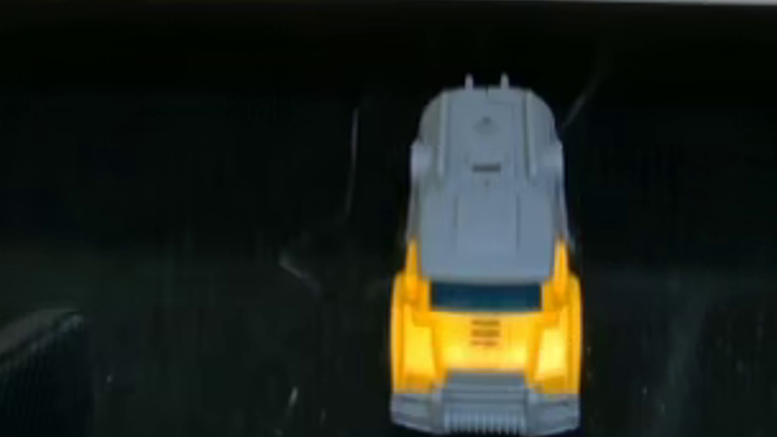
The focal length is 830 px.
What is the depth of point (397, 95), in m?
0.392
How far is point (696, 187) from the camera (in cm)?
34.3
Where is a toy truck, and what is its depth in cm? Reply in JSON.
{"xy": [489, 292], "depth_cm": 23.8}
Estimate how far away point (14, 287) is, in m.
0.313
